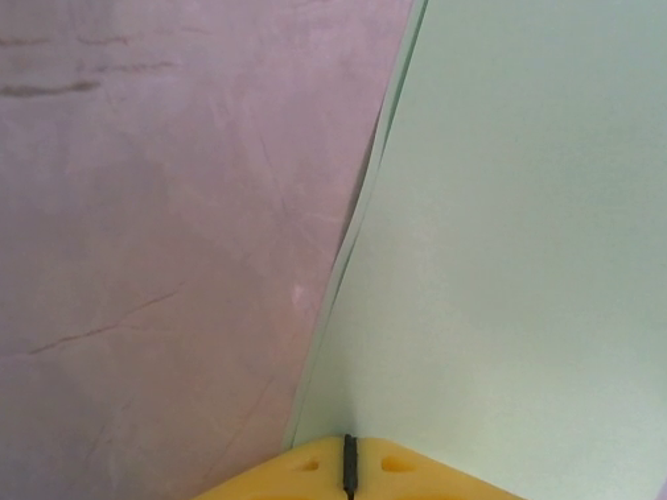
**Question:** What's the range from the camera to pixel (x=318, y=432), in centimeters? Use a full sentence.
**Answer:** Looking through the camera, pixel (x=318, y=432) is about 8.8 cm away.

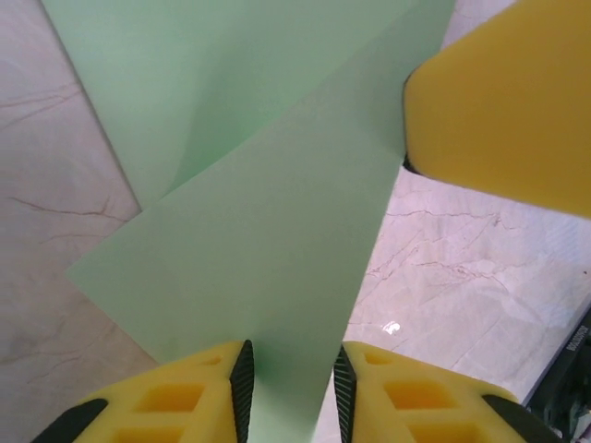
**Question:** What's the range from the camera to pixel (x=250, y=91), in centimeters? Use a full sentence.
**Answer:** Looking through the camera, pixel (x=250, y=91) is about 9.9 cm away.

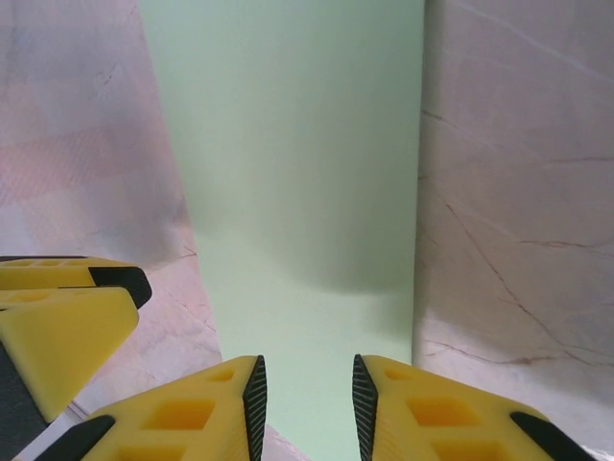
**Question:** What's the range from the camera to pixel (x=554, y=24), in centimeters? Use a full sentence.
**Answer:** Looking through the camera, pixel (x=554, y=24) is about 6.3 cm away.

